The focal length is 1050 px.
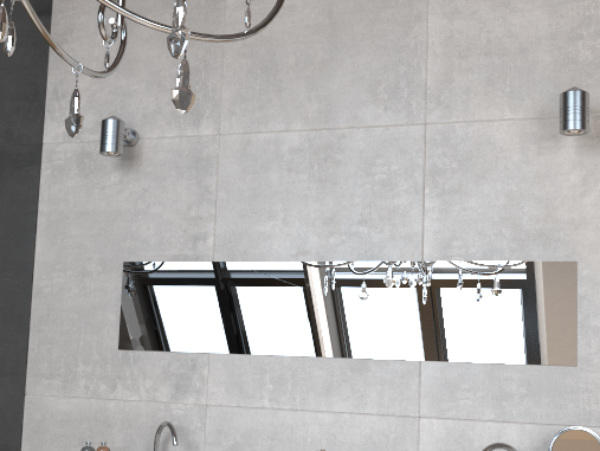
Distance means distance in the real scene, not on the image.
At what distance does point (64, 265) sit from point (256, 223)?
2.98ft

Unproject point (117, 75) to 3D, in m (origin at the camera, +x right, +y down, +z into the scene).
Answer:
(-0.81, -0.67, 4.62)

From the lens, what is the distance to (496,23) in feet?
13.6

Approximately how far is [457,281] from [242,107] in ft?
3.81

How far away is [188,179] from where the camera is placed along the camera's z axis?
4.44m

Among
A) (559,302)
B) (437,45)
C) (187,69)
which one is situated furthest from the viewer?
(437,45)

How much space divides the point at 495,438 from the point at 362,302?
0.70m

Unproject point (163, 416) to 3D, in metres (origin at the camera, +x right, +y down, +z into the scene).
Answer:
(-0.56, 0.79, 4.30)

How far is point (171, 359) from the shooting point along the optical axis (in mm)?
4329

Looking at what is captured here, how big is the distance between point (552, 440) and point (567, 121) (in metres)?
1.11

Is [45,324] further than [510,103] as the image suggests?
Yes

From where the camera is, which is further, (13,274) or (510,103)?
(13,274)

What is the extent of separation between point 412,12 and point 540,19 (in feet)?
1.61

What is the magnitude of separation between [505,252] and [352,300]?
1.99ft

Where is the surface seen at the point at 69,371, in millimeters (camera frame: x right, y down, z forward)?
(-998, 631, 4464)

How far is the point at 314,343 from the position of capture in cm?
415

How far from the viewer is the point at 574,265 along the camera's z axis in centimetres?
391

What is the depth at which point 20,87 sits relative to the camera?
453 centimetres

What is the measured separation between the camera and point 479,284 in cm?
400

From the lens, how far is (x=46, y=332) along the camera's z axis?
14.8 feet

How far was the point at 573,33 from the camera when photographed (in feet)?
13.3

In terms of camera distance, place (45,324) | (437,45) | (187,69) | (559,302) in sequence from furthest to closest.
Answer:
(45,324) → (437,45) → (559,302) → (187,69)
